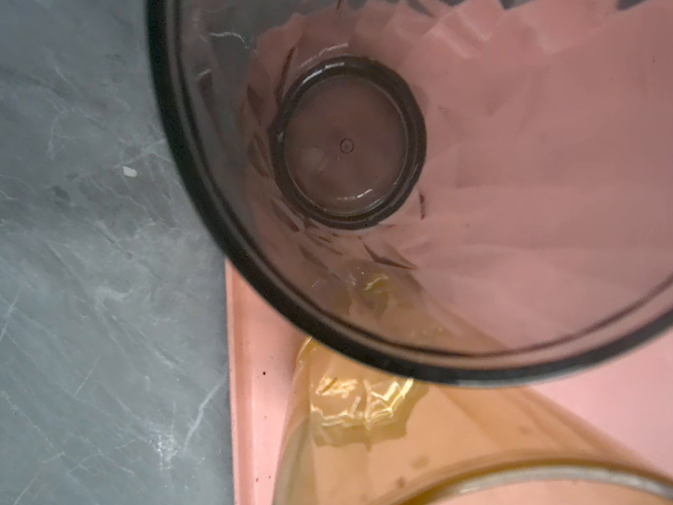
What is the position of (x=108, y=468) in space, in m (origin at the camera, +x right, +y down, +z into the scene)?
(-0.105, 0.093, 0.201)

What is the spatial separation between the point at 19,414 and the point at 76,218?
88mm

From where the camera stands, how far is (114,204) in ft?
0.63

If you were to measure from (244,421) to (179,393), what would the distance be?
0.03 m

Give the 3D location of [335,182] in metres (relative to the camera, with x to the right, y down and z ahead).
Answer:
(-0.002, -0.026, 0.197)

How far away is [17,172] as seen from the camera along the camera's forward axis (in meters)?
0.18

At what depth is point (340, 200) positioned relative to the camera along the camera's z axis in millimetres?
198

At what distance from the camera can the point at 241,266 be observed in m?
0.06

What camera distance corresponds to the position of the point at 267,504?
20.7 cm

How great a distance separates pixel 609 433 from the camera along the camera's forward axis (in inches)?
8.79

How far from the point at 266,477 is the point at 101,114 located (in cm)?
16.2

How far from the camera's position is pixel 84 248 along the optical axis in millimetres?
191

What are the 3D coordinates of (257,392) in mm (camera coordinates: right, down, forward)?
(-36, 58, 203)

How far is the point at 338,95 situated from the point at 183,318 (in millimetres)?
107

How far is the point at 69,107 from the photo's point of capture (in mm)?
185

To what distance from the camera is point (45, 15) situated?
7.13 inches

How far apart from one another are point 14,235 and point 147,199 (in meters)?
0.06
